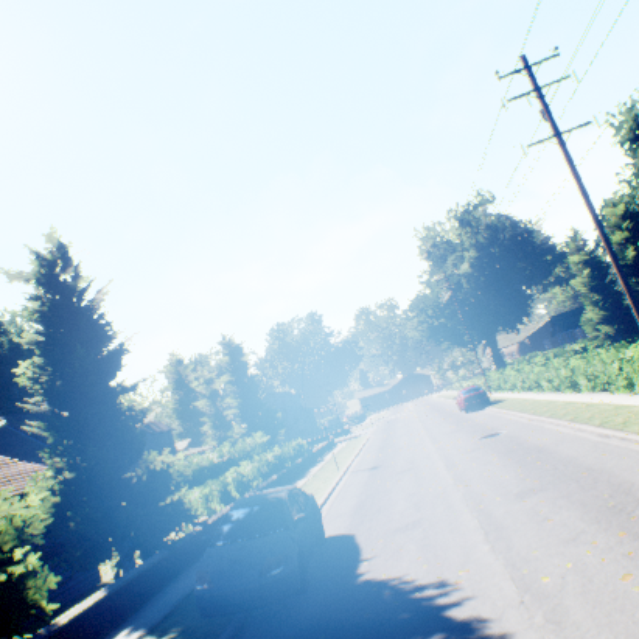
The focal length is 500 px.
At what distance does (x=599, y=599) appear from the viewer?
18.5 ft

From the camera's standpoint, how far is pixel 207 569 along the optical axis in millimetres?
8669

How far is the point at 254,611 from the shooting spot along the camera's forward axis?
8753 mm

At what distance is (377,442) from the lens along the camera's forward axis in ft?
116

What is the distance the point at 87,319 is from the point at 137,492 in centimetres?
523

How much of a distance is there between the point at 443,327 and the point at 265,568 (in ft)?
211

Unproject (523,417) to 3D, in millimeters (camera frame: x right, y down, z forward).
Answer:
(9498, 4648, 23512)

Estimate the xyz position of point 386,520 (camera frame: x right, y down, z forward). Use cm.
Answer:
(164, 502, 1229)

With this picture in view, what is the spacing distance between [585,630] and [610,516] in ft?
11.2

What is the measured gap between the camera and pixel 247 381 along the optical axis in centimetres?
6103

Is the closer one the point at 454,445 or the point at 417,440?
the point at 454,445

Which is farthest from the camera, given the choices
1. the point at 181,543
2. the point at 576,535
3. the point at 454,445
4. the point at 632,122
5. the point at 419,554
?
the point at 632,122

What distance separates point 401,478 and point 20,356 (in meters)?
54.2

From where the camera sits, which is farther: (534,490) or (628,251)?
(628,251)

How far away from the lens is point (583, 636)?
16.5 feet

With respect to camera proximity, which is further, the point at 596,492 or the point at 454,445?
the point at 454,445

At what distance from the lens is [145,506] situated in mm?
13944

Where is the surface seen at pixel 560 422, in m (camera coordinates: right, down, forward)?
(8.61, 3.73, 18.05)

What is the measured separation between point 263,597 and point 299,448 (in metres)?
26.6

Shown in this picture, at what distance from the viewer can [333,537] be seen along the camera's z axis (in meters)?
12.3

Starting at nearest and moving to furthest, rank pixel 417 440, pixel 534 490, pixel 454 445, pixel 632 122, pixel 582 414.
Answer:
pixel 534 490 < pixel 582 414 < pixel 454 445 < pixel 417 440 < pixel 632 122

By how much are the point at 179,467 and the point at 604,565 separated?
11.4m

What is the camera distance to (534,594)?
6205mm
